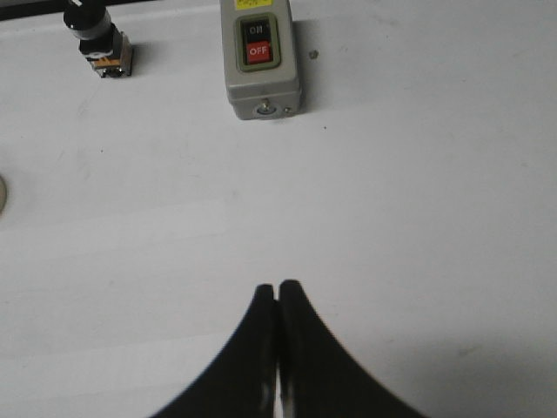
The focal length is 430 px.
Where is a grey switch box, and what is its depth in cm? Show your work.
Location: (264, 89)
Endpoints: (223, 60), (295, 56)
Apparent span = √((295 − 223)² + (60 − 56)²) = 72 px
Real span ≈ 5.8 cm
Distance from the camera = focal length × real span ÷ apparent span = 430 × 5.8 ÷ 72 = 34.6 cm
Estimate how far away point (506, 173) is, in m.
0.341
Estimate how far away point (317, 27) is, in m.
0.410
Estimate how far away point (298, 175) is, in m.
0.356
